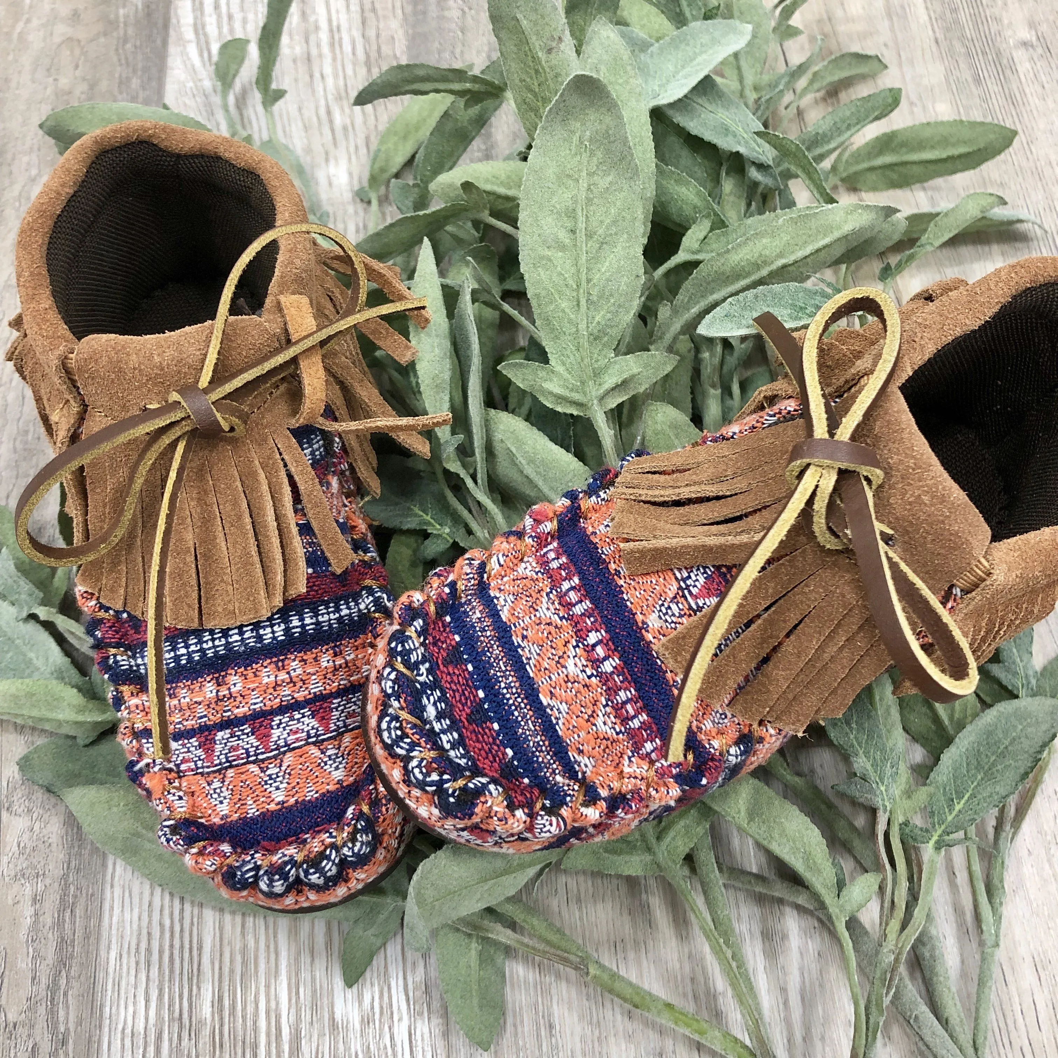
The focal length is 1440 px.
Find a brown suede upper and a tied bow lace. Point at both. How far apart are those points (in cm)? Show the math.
Brown suede upper: at (148, 367), depth ~ 22.3 cm
Tied bow lace: at (214, 422), depth ~ 22.3 cm
Difference in the image plane ~ 1.3 cm
Depth difference = 22.3 - 22.3 = 0.0 cm
Total distance = sqrt(difference in the image plane**2 + depth difference**2) = sqrt(1.3**2 + 0.0**2) = 1.3 cm
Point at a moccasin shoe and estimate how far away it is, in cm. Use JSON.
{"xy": [220, 492], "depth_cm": 23.2}
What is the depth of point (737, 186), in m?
0.281
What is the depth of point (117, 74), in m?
0.320
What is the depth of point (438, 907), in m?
0.232
